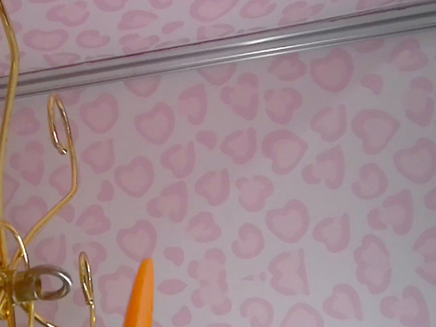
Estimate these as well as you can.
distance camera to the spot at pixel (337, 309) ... 0.811 m
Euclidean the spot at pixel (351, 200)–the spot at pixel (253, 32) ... 0.318 m
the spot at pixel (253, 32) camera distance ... 0.840 m
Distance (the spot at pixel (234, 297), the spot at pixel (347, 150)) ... 0.308 m
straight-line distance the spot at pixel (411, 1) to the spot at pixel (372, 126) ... 0.192 m
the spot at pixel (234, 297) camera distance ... 0.789 m
